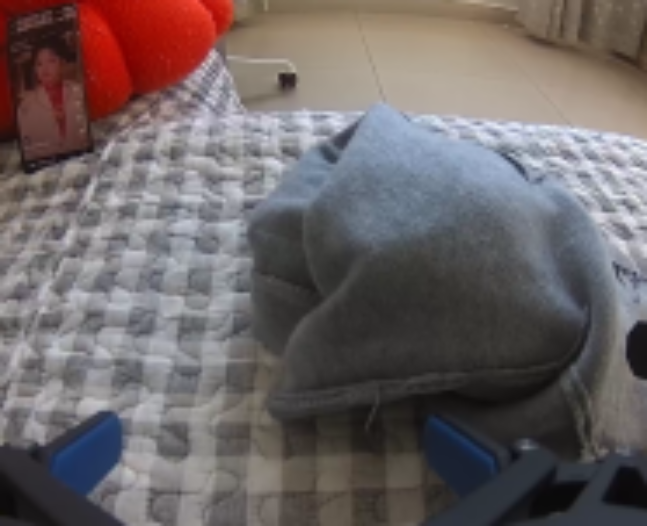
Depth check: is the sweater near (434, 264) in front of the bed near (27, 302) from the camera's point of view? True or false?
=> True.
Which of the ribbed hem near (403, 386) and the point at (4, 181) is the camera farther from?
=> the point at (4, 181)
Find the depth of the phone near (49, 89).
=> About 36.1 centimetres.
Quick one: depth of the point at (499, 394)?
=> The camera is 16.6 centimetres from the point at (499, 394).
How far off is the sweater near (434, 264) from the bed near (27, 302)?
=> Just about 25.8 centimetres.
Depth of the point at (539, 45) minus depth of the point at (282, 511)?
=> 162.8 centimetres behind.
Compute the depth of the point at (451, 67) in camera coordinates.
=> 151.7 centimetres from the camera.
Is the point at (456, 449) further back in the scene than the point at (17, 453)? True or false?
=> True.
